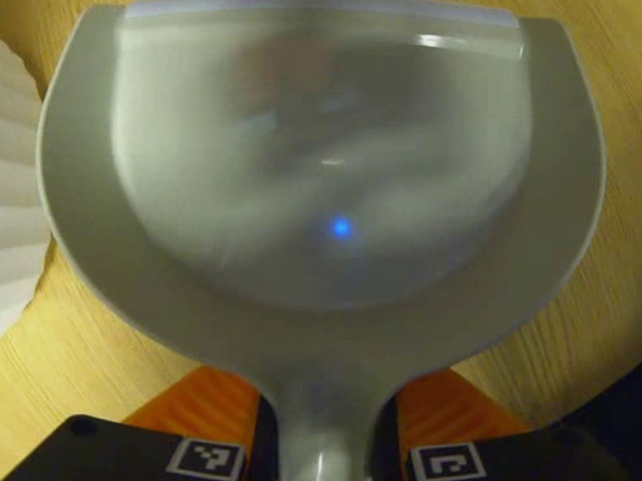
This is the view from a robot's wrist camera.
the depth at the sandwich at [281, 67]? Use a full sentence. I'd need a view that shows the sandwich, and this one doesn't.
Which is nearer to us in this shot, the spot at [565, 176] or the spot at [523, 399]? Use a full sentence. Weighing the spot at [565, 176] against the spot at [523, 399] for camera distance, the nearer is the spot at [565, 176].
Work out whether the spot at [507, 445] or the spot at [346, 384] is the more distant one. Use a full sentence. Of the spot at [507, 445] and the spot at [346, 384], the camera is farther from the spot at [346, 384].
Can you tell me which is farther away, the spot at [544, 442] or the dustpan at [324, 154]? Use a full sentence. Checking the spot at [544, 442] against the dustpan at [324, 154], the farther from the camera turns out to be the dustpan at [324, 154].
